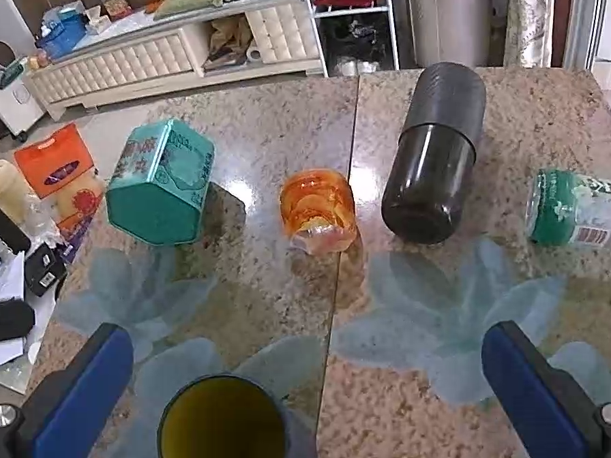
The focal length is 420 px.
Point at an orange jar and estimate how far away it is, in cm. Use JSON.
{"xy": [316, 212], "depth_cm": 34.3}
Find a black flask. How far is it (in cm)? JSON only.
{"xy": [432, 165], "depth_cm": 33.5}
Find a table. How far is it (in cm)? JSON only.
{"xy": [442, 424], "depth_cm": 26.7}
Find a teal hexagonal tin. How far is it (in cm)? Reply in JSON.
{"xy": [163, 185], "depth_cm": 36.2}
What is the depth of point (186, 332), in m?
0.364
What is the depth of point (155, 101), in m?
2.086
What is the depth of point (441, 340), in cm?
30.9
